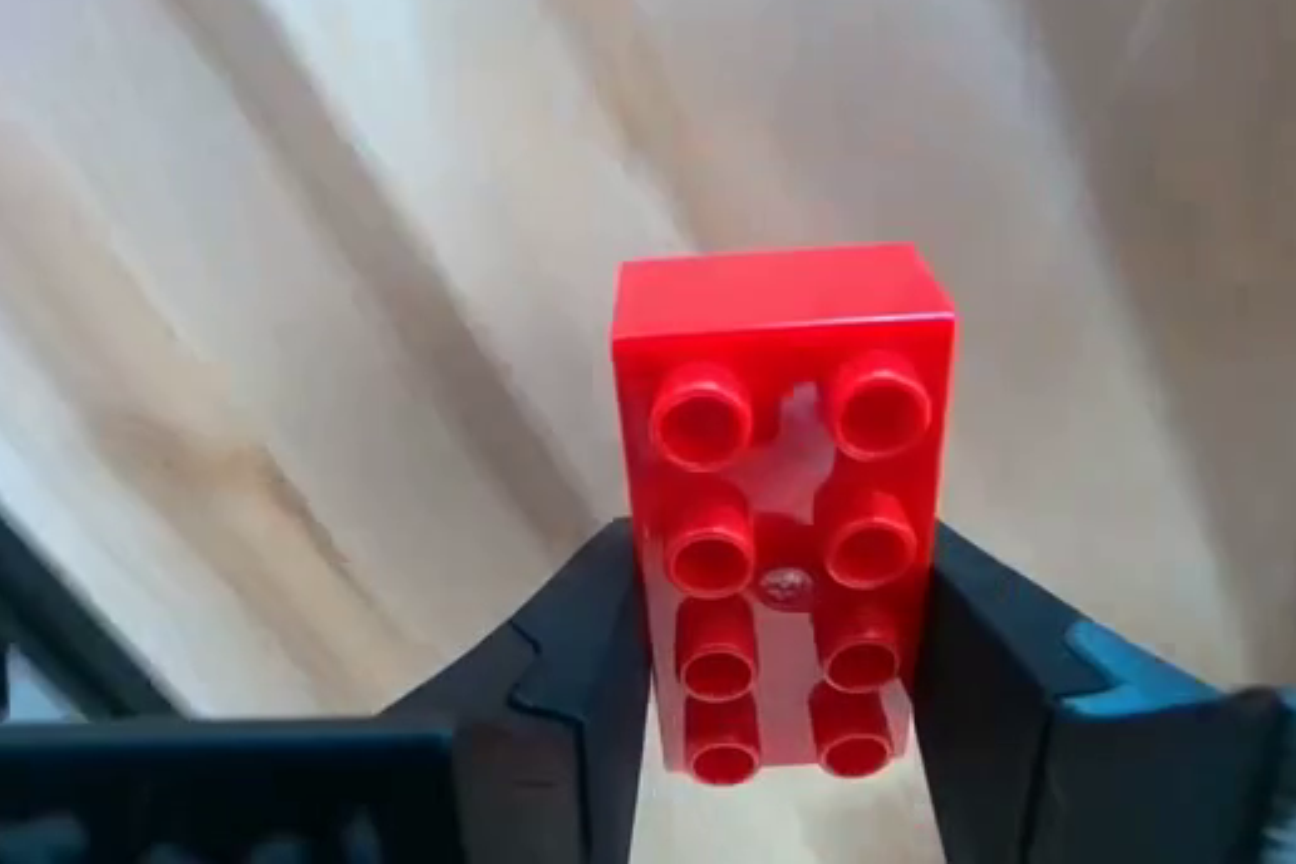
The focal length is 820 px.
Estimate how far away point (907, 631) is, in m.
0.09
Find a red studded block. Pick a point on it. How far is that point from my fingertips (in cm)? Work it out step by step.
Where the fingertips would meet: at (767, 554), depth ~ 10.9 cm
Red studded block: at (782, 347), depth ~ 7.2 cm
Forward = object depth - fingertip depth = 7.2 - 10.9 = -3.7 cm
Right of the fingertips ~ -0.2 cm
Down from the fingertips ~ -2.5 cm
Distance = sqrt(forward**2 + right**2 + down**2) = sqrt((-3.7)**2 + (-0.2)**2 + (-2.5)**2) = 4.5 cm
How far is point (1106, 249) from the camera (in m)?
0.12
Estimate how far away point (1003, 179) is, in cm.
11.2
